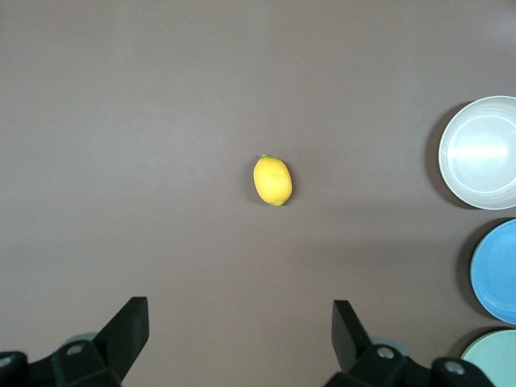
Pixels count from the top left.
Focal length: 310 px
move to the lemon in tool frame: 3.0cm to the right, 5.6cm up, 36.2cm forward
